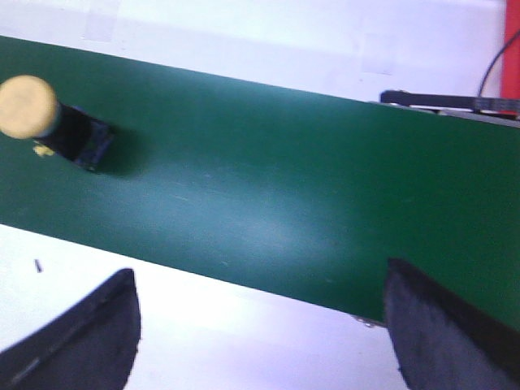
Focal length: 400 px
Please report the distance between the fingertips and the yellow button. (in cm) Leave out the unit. 18.6
